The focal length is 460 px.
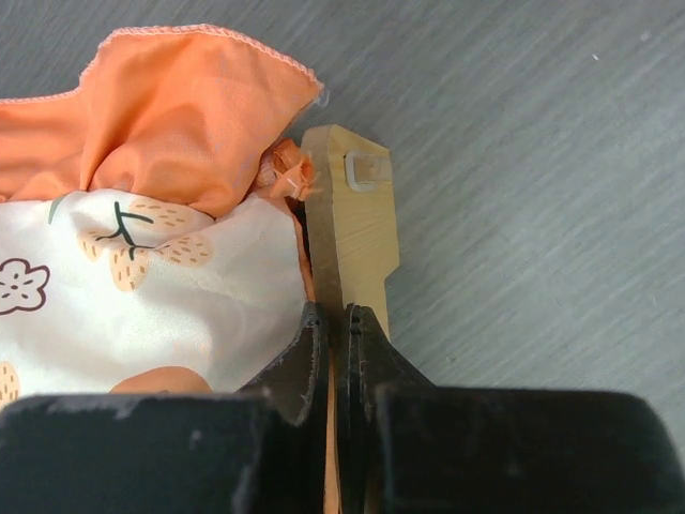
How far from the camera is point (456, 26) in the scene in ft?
0.739

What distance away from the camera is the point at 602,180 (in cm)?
21.8

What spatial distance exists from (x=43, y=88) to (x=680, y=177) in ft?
1.203

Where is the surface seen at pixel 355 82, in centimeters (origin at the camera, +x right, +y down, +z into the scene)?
(0.7, -9.1, 24.3)

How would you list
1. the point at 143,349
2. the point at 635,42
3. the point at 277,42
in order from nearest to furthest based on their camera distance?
1. the point at 143,349
2. the point at 635,42
3. the point at 277,42

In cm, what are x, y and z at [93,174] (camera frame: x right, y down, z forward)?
(-8.1, -2.7, 15.1)

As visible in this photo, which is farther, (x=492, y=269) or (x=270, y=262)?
(x=492, y=269)

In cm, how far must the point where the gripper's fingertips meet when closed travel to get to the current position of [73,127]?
11.5

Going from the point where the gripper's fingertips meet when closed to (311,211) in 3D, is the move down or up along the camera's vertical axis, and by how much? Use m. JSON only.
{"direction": "up", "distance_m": 0.033}

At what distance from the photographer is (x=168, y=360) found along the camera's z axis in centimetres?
12.8

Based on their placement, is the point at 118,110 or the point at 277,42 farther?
the point at 277,42

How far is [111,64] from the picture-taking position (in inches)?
5.70

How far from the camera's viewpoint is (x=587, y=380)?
233mm

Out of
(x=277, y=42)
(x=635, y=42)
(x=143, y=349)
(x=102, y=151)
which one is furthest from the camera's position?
(x=277, y=42)

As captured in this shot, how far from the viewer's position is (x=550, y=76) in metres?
0.218

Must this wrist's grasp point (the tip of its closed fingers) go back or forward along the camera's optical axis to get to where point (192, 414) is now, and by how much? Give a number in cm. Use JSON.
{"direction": "back", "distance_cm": 11.6}

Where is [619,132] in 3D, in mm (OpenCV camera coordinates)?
(130, -59, 213)

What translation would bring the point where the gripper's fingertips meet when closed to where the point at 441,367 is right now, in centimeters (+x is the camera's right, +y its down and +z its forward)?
(5.4, 4.2, 10.3)

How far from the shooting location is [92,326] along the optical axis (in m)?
0.132

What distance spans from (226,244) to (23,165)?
0.089 m

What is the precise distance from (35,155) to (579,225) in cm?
23.3

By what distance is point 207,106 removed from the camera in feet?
0.466

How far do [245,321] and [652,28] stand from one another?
0.719 ft

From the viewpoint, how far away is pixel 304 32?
246mm

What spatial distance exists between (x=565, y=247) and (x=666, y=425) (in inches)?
4.03

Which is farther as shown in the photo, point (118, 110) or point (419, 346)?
point (419, 346)

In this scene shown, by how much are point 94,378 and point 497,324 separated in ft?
0.614
